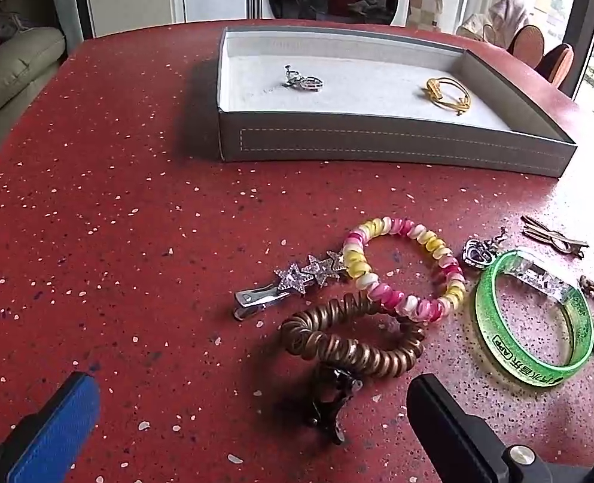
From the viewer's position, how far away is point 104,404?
12.0cm

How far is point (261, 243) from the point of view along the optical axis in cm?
18.3

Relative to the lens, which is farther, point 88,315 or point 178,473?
point 88,315

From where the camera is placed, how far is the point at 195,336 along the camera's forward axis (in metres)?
0.145

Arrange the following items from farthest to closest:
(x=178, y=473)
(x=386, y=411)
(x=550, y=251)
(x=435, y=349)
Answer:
(x=550, y=251)
(x=435, y=349)
(x=386, y=411)
(x=178, y=473)

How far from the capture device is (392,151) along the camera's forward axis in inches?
9.17

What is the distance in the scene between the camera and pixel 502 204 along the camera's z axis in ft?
0.747

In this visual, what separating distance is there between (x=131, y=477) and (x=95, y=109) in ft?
0.978

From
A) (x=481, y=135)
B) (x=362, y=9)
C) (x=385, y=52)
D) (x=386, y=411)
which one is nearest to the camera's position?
(x=386, y=411)

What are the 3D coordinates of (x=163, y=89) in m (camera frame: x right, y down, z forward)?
(-0.119, -0.143, 0.305)

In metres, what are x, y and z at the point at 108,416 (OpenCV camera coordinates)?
(-0.071, 0.067, 0.117)

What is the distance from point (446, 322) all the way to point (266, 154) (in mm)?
142

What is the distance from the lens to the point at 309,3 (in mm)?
1176

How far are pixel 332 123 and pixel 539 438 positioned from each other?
19.9 cm

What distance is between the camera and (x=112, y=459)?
0.106 meters

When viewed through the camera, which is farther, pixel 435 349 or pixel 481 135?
pixel 481 135

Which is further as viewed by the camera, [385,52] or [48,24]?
[48,24]

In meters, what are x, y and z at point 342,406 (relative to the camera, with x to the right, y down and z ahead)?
(0.017, 0.057, 0.119)

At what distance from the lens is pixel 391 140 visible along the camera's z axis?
22.6 cm

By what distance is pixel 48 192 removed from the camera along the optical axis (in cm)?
20.3

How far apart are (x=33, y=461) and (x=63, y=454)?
0.051ft

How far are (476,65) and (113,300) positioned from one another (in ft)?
1.444

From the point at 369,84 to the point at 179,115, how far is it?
0.584 ft
